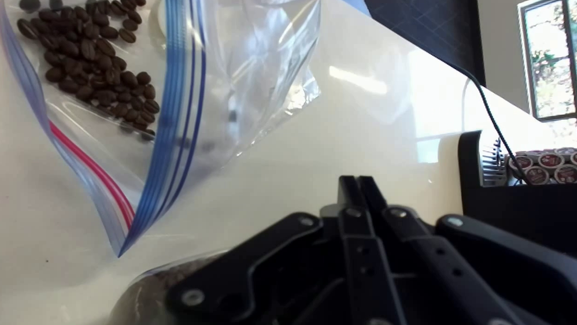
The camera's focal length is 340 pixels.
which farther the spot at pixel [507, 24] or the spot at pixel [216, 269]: The spot at pixel [507, 24].
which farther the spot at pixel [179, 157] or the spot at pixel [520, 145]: The spot at pixel [520, 145].
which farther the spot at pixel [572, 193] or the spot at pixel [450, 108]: The spot at pixel [450, 108].
